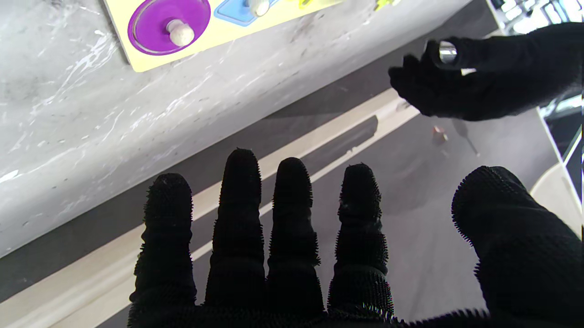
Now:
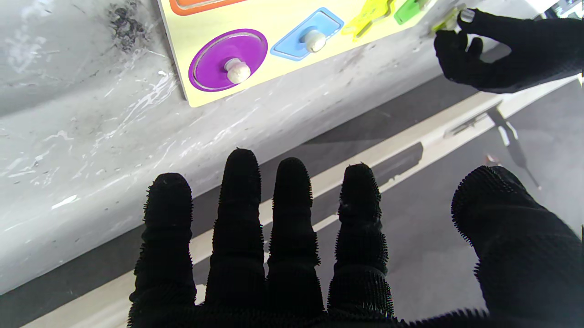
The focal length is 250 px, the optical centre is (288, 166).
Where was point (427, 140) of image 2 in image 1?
[381, 114]
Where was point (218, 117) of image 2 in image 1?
[168, 85]
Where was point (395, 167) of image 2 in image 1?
[352, 140]
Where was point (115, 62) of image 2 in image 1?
[45, 18]
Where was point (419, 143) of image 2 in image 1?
[374, 116]
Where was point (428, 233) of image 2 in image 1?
[383, 199]
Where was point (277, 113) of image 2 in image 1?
[232, 83]
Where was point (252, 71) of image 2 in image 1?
[196, 34]
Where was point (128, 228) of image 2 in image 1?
[83, 210]
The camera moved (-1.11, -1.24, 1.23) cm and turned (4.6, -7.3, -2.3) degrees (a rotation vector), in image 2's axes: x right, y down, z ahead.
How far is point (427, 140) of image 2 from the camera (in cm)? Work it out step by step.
Match in image 1: (381, 114)
Lens distortion: small
Without the rotation = (381, 114) rotated by (-4.6, 7.3, 2.3) degrees = (419, 137)
Parallax in x = 419 - 427 = -8 px, too small to triangulate
Depth ≈ 60.8 cm
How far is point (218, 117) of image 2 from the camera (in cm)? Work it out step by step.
Match in image 1: (168, 85)
Lens distortion: small
Without the rotation = (168, 85) rotated by (-4.6, 7.3, 2.3) degrees = (210, 106)
Parallax in y = 106 - 117 = -11 px
Pixels from centre = 106 - 166 = -60 px
Depth = (focal length × move down - pixels from centre × move ahead) / parallax = (250 × (-1.24) - (-60) × 1.23) / (-11) = (-310 - (-73.8)) / (-11) = -236.2 / (-11) = 21.5 cm
